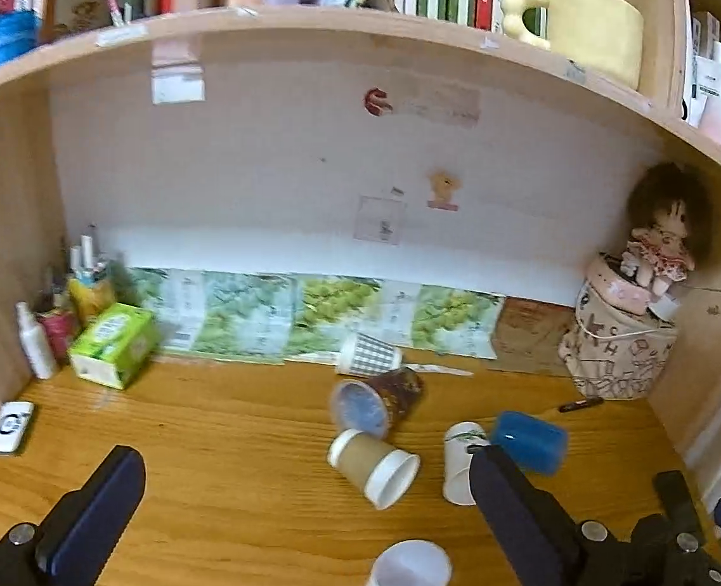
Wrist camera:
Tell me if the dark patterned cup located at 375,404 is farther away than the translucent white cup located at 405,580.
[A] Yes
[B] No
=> [A] Yes
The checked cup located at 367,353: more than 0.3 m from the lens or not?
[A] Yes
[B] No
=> [A] Yes
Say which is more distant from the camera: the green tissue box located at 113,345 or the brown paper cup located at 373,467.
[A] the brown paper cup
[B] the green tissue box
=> [B] the green tissue box
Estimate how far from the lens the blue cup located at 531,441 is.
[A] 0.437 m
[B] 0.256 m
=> [A] 0.437 m
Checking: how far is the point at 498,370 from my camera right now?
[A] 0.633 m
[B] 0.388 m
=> [A] 0.633 m
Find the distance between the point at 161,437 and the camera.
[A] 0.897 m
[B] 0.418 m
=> [B] 0.418 m
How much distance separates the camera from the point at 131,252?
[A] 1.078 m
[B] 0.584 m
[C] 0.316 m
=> [B] 0.584 m
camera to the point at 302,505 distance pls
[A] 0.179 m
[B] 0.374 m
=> [B] 0.374 m
